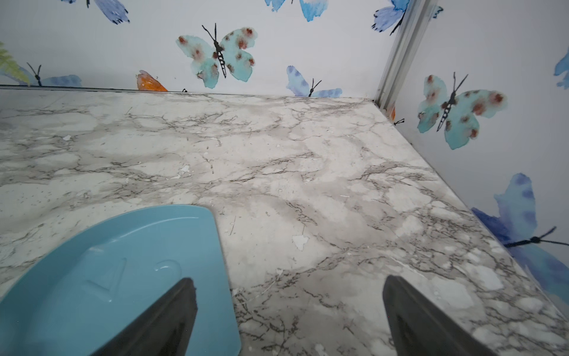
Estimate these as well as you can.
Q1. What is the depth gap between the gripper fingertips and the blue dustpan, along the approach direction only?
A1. About 1.5in.

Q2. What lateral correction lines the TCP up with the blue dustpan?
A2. Left 5.9in.

